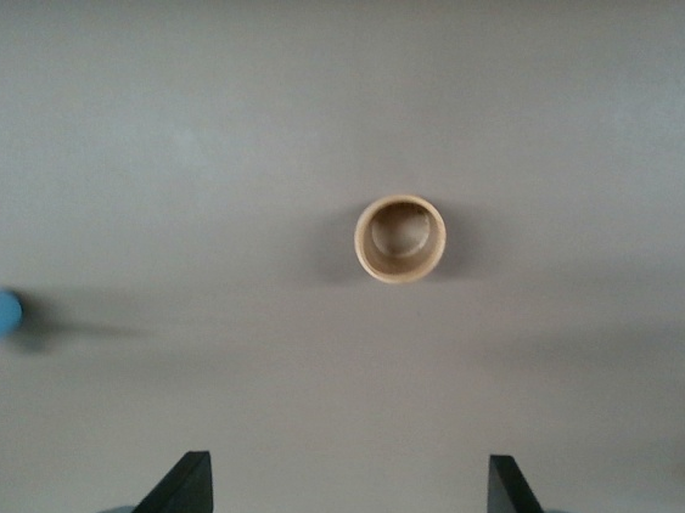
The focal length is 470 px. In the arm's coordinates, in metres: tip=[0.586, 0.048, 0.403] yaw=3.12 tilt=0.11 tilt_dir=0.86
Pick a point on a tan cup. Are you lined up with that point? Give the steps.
Tan cup: at (400, 230)
Where the gripper would land: (396, 276)
Error right in the picture ≈ 0.006 m
Error up in the picture ≈ 0.055 m
Picture right, in the arm's axes = (cos(yaw), sin(yaw)) = (cos(3.12), sin(3.12)) = (-1.000, 0.022)
Picture up, in the arm's axes = (-sin(yaw), cos(yaw)) = (-0.022, -1.000)
Move = error right * picture right + error up * picture up = 0.006 * (-1.000, 0.022) + 0.055 * (-0.022, -1.000) = (-0.007, -0.055) m
New position = tip + move = (0.586, 0.048) + (-0.007, -0.055) = (0.579, -0.007) m
Length of the move = sqrt((-0.007)^2 + (-0.055)^2) = 0.055 m
Lined up (within 0.02 m)? 0.055 >= 0.02, so no
